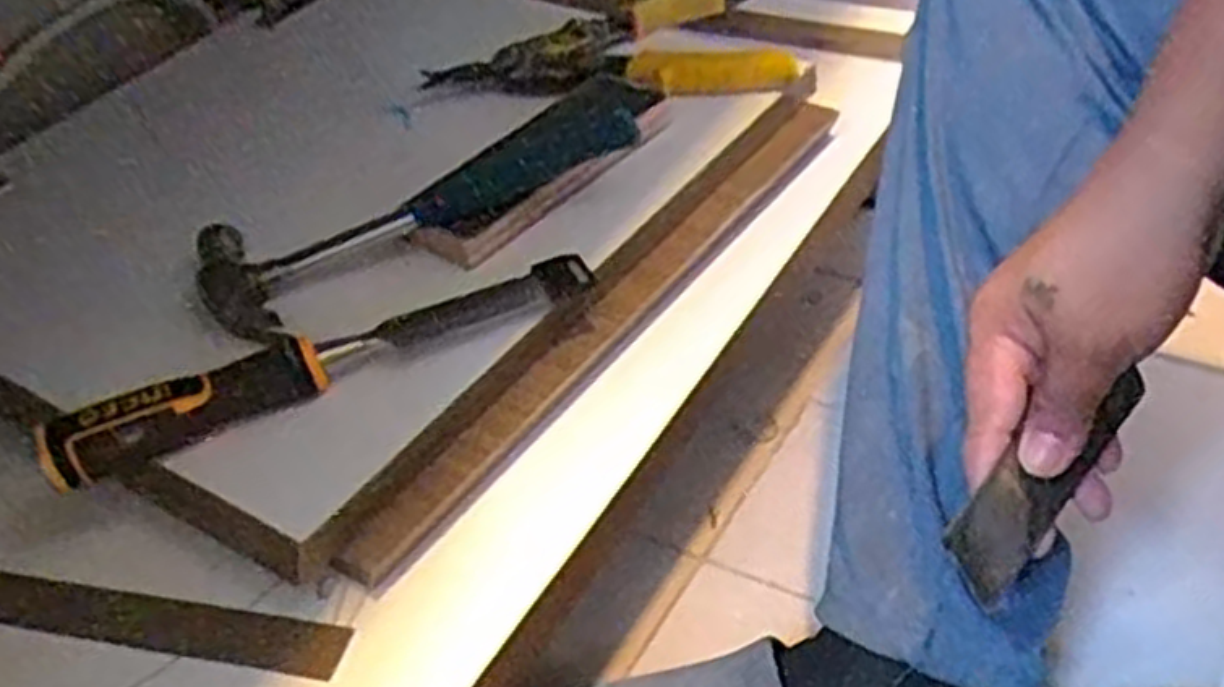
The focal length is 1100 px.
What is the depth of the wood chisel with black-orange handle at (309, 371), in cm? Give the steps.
Opposite edges: (41, 465), (581, 261)
Actual size ~ 28.2 cm
Size in pixels = sqrt((581 - 41)**2 + (465 - 261)**2) = 577 px
Distance = focal length * actual size / size in pixels = 1100 * 28.2 / 577 = 53.8 cm
